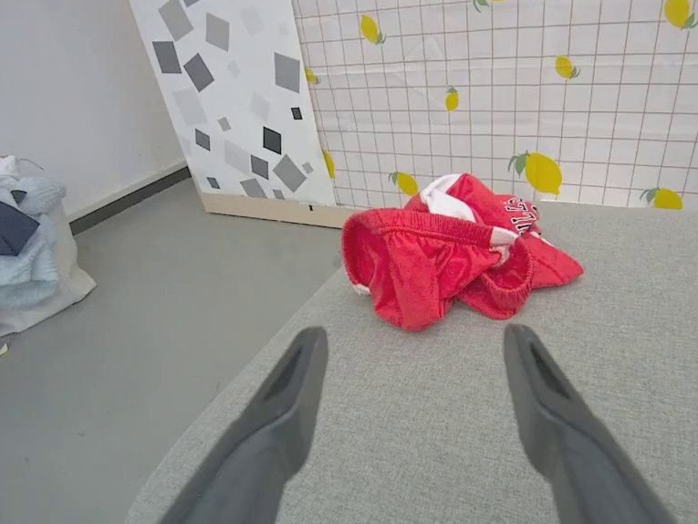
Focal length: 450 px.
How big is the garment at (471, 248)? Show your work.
True size ≈ 16.1 cm
Edge pixels: (368, 293), (536, 221)
Apparent size = √((536 − 368)² + (293 − 221)²) = 183 px
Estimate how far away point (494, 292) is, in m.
0.336
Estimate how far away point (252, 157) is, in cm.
134.1
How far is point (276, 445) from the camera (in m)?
0.079
